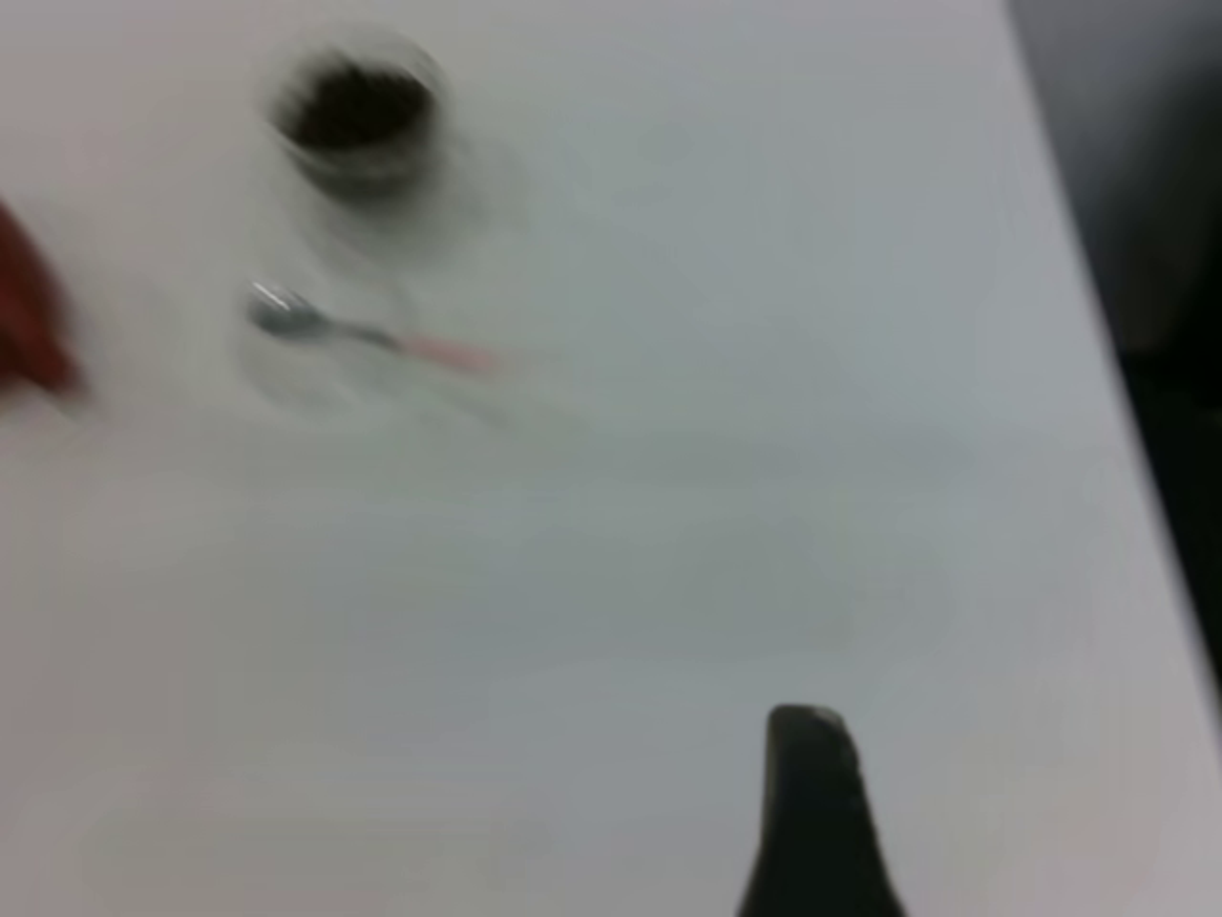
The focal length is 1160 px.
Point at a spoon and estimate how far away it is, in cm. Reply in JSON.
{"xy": [281, 314], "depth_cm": 57.5}
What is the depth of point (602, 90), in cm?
65.3
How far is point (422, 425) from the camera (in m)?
0.55
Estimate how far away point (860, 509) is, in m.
0.53
